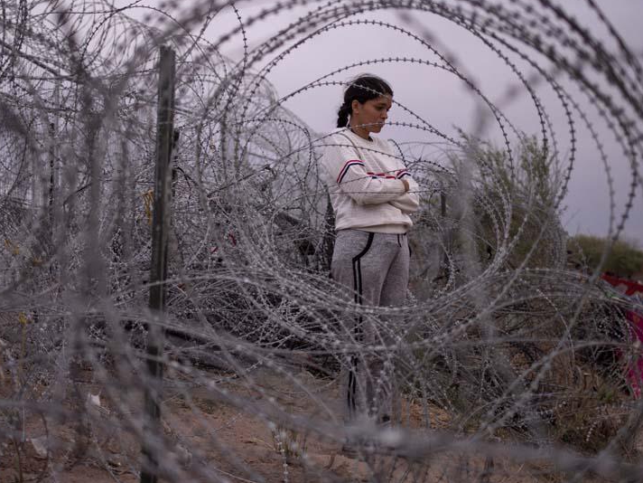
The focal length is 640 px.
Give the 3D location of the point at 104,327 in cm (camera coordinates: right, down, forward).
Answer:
(-140, 56, 404)

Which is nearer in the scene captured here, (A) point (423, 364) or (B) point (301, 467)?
(A) point (423, 364)

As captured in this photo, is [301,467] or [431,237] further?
[431,237]

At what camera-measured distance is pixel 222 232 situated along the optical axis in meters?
3.47

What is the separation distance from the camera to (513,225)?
7256mm

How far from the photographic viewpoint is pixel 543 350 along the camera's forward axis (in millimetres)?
5146

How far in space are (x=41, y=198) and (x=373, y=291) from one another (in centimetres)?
174

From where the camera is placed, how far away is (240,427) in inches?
155

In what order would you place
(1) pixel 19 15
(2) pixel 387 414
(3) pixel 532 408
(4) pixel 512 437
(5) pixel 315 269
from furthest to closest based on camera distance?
(5) pixel 315 269 → (4) pixel 512 437 → (3) pixel 532 408 → (2) pixel 387 414 → (1) pixel 19 15

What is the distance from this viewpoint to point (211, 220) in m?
2.04

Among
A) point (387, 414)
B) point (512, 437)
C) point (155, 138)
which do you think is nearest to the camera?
point (155, 138)

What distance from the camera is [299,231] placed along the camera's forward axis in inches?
181

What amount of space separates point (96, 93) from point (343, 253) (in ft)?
5.01

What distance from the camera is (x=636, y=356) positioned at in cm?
247

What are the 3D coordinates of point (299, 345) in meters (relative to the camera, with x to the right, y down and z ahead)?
(-0.18, 0.82, 5.12)

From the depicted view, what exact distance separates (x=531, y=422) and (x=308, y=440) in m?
1.26

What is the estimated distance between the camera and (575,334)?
4.38m

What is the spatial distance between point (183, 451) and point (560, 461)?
2.20m

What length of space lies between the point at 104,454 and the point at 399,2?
7.74ft

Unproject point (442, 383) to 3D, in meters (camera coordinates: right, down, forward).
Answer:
(0.78, 0.92, 4.27)

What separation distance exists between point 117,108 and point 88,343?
76 centimetres

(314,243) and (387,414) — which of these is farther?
(314,243)

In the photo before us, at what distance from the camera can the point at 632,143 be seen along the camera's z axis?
1585 millimetres
